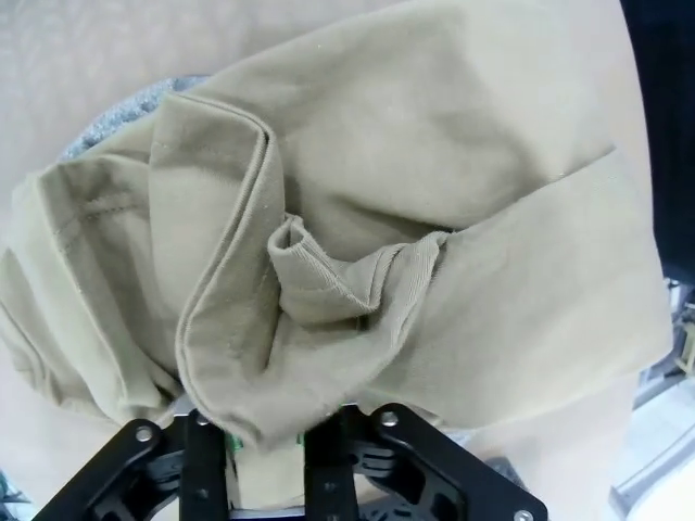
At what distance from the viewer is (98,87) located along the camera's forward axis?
0.506 ft

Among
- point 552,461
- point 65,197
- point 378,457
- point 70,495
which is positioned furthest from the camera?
point 552,461

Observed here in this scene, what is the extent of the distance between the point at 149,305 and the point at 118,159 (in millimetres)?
57

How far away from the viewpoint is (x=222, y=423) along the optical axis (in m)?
0.094

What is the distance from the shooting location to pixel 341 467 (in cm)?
8.6

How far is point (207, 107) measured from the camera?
11.2cm

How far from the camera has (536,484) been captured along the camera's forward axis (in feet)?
1.008

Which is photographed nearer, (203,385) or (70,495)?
(70,495)

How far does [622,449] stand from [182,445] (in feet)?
1.420

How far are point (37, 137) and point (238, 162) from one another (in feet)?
0.461

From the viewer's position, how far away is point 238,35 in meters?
0.157

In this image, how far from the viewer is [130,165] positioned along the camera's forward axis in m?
0.123

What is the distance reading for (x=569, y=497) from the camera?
33.1 centimetres

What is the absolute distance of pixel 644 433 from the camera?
4.524 ft

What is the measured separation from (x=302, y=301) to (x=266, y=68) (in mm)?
80

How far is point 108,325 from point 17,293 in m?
0.089

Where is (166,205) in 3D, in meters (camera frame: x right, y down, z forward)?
(-0.060, -0.021, 0.120)

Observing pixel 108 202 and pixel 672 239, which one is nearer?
pixel 108 202

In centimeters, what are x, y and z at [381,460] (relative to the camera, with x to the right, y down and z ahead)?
(0.9, 5.0, 9.4)

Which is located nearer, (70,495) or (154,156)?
(70,495)

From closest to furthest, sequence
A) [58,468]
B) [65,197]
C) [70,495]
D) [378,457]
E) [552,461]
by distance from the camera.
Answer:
[70,495]
[378,457]
[65,197]
[58,468]
[552,461]

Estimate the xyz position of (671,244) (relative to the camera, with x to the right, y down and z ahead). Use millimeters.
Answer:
(280, -21, 259)

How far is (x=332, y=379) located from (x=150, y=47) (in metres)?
0.171
